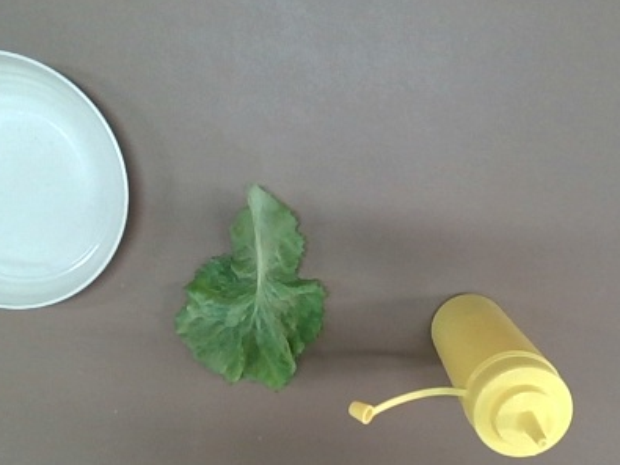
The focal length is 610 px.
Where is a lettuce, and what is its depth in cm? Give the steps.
Position in the image: (253, 302)
Opposite edges: (214, 373), (301, 233)
Apparent span = sqrt((301 - 214)**2 + (373 - 233)**2) = 165 px
Actual span ~ 14.3 cm
Depth = focal length * actual span / apparent span = 610 * 14.3 / 165 = 52.9 cm
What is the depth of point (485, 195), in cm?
49.6
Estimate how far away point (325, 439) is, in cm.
55.6
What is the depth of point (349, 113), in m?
0.478
